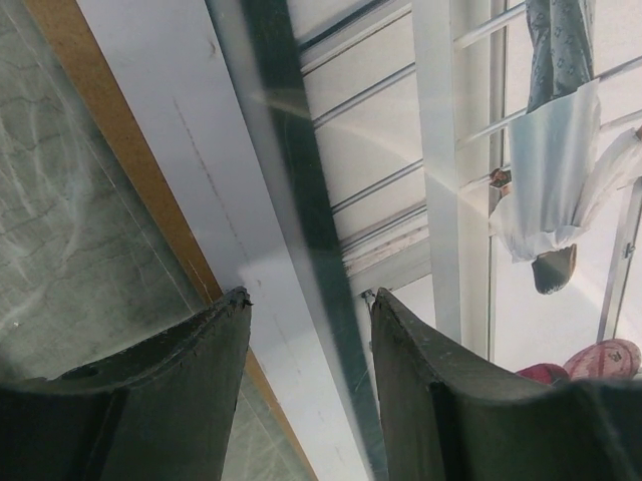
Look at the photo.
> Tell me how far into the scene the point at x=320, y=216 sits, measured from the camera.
About 151 mm
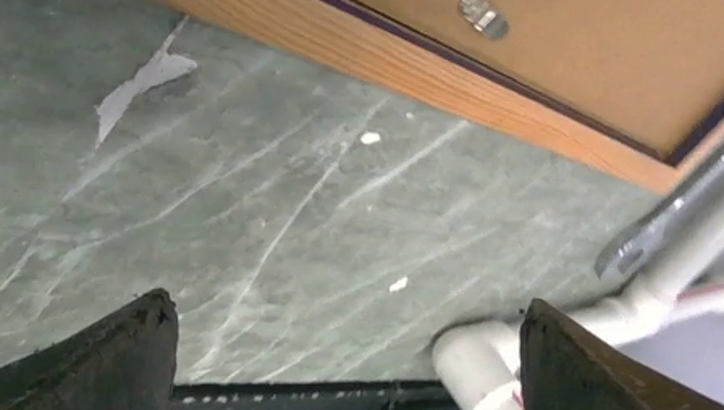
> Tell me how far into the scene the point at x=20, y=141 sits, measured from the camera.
About 170 mm
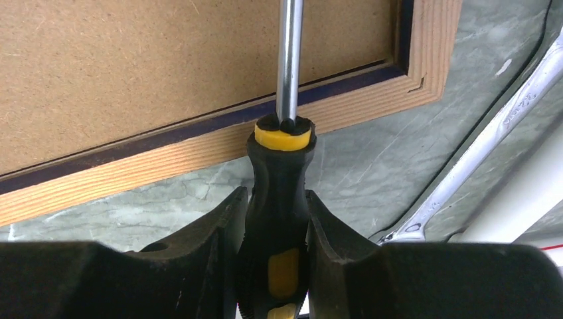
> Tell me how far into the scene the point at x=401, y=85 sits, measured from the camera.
About 106 mm
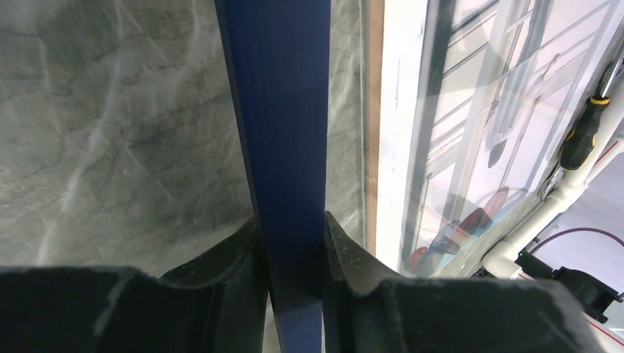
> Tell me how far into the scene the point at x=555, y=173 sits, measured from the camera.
About 462 mm
